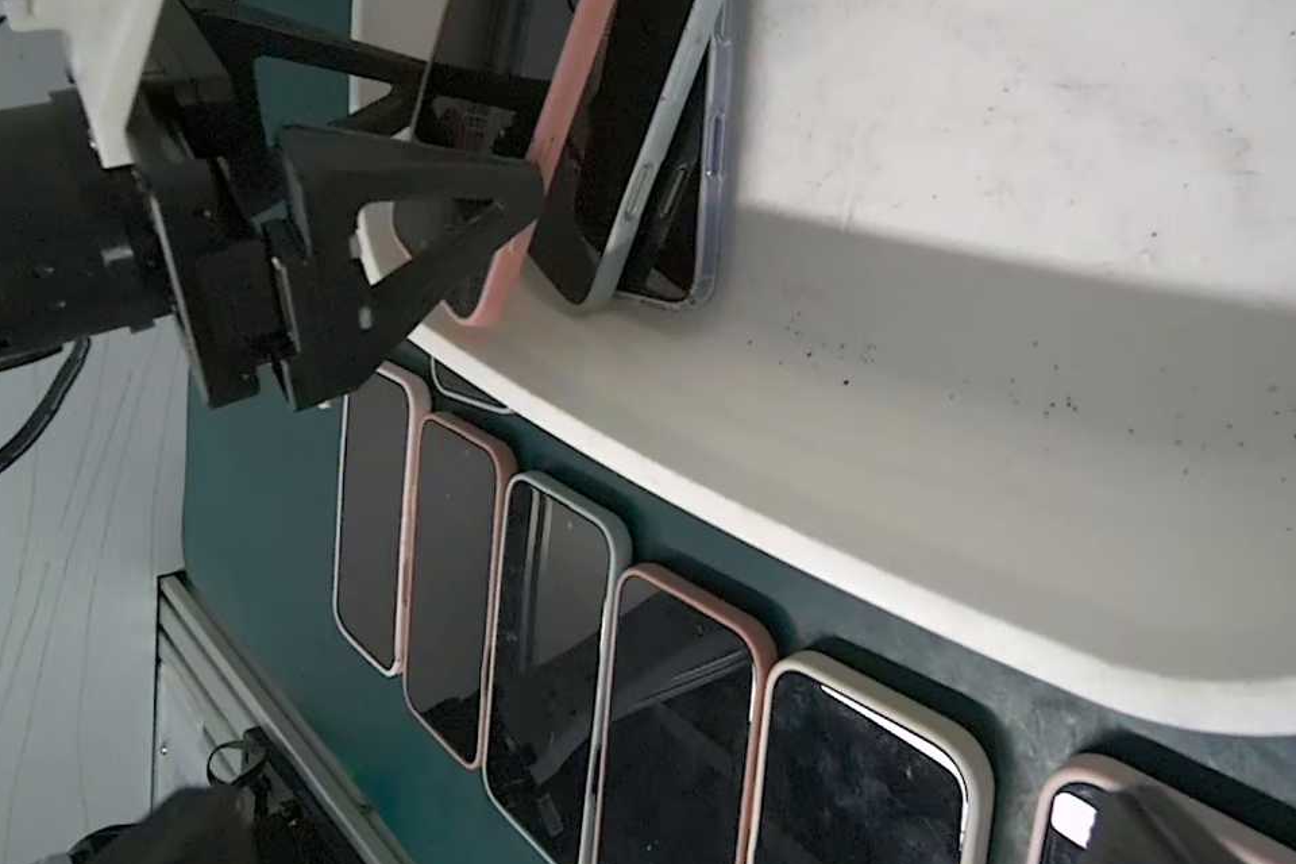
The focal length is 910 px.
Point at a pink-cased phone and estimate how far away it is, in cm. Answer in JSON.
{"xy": [666, 581], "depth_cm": 33.5}
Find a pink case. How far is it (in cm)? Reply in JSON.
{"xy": [585, 41], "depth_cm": 27.5}
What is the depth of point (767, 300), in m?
0.302
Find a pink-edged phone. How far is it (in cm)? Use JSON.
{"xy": [459, 502], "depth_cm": 43.0}
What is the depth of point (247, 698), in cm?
62.7
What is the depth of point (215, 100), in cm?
22.7
